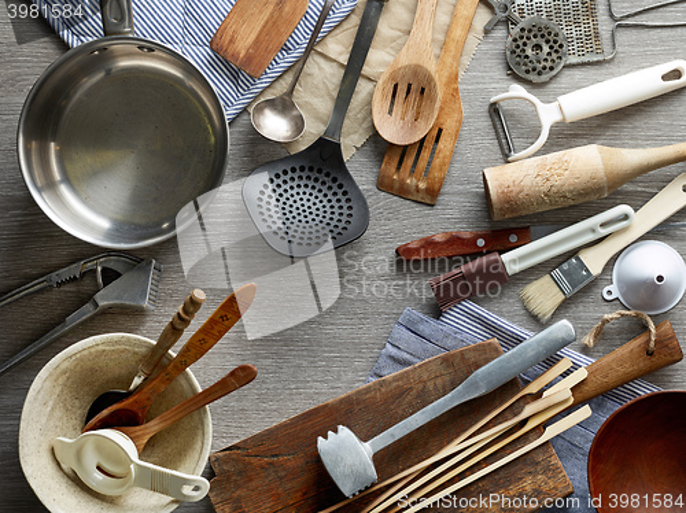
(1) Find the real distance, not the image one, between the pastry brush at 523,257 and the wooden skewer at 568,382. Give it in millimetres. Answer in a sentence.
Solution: A straight line from the pastry brush at 523,257 to the wooden skewer at 568,382 would be 121 mm long.
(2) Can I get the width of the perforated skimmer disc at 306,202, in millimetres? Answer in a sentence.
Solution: The perforated skimmer disc at 306,202 is approximately 114 mm in width.
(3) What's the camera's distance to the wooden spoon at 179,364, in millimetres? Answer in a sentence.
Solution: In camera coordinates, the wooden spoon at 179,364 has a depth of 791 mm.
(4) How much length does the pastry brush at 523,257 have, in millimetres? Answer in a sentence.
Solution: In real life, the pastry brush at 523,257 is about 200 mm long.
